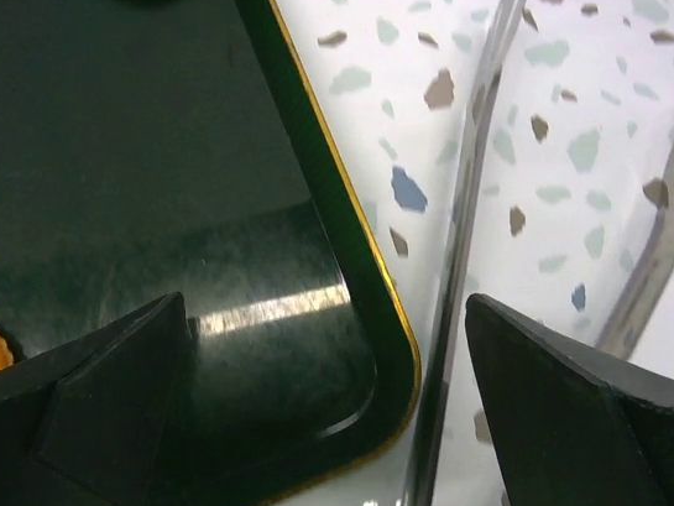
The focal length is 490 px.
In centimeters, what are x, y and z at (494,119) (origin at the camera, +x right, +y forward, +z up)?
(7.1, 22.1, 6.1)

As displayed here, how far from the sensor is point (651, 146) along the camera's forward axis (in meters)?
0.232

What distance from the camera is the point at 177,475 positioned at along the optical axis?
159 mm

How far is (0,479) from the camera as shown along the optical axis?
2.61 inches

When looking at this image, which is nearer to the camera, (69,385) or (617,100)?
(69,385)

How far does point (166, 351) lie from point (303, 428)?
6.1 cm

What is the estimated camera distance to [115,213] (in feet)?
0.581

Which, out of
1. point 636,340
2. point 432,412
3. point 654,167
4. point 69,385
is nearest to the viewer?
point 69,385

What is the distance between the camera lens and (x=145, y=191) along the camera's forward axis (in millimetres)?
181

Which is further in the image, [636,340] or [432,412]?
[636,340]

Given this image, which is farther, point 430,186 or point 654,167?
point 654,167

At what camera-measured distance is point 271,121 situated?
0.643ft

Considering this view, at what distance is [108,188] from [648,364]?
22.6 cm

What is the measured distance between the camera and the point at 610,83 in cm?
23.8

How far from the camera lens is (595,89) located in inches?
9.28

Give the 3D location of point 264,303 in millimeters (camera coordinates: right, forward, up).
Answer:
(-27, 178, -18)

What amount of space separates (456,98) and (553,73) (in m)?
0.054

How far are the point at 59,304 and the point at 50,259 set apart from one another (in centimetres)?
1.7

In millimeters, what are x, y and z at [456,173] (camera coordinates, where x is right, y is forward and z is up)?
(52, 210, 34)

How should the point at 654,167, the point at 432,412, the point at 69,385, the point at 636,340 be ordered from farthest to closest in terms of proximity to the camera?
the point at 654,167
the point at 636,340
the point at 432,412
the point at 69,385

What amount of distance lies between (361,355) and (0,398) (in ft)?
0.406

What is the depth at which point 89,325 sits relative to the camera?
0.544 ft

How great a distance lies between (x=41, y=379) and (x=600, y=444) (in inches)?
3.67
